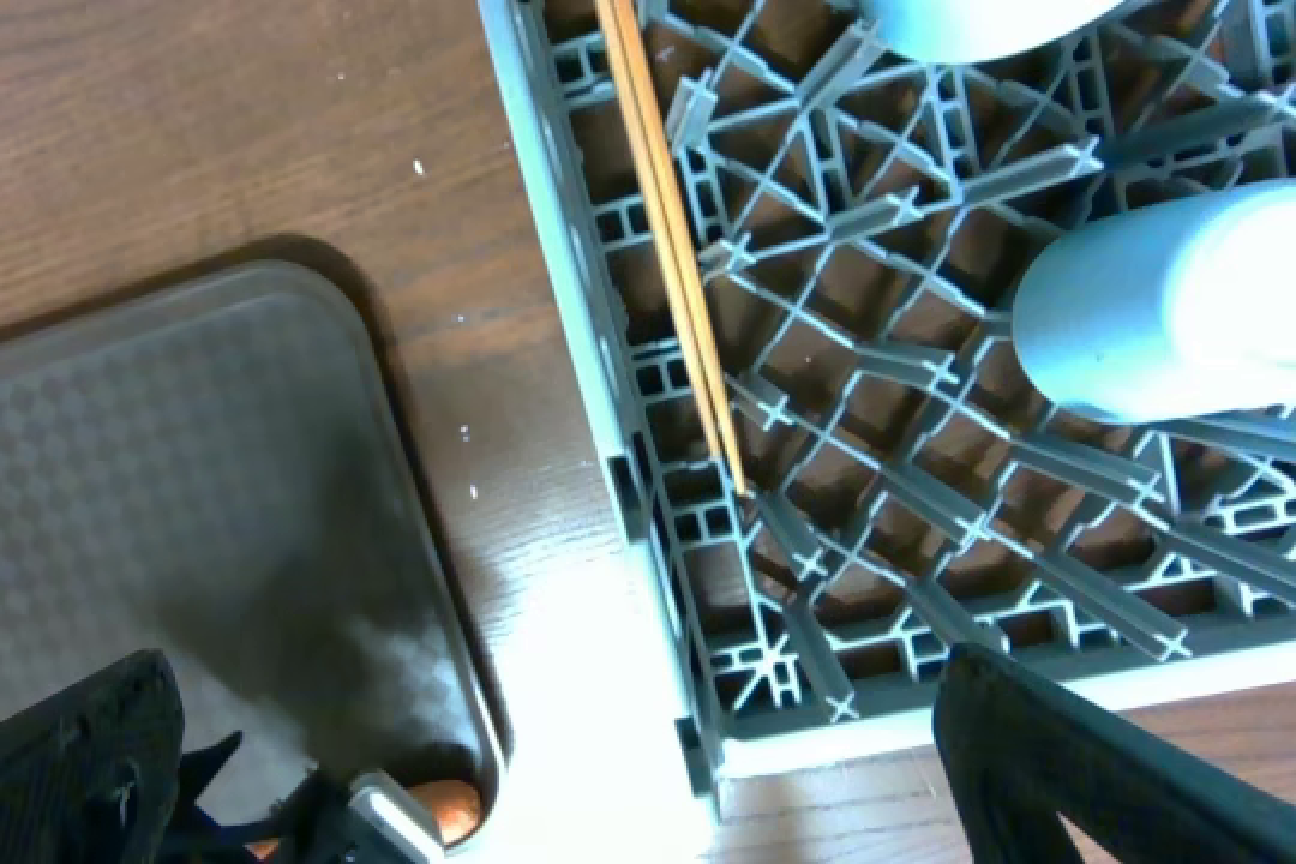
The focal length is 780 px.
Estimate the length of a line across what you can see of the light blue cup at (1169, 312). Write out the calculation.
Real size ≈ 6.2 cm
Endpoints: (1156, 204), (1183, 415)
Size in the image = sqrt((1183 - 1156)^2 + (415 - 204)^2) = 213 px
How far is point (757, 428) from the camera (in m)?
0.340
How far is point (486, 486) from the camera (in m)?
0.368
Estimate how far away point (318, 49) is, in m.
0.345
